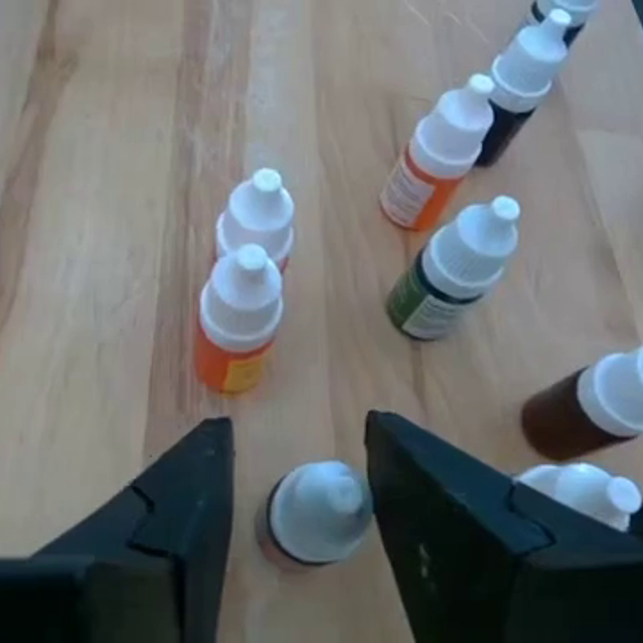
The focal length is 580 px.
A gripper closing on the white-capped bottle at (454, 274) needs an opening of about 1.8 centimetres.
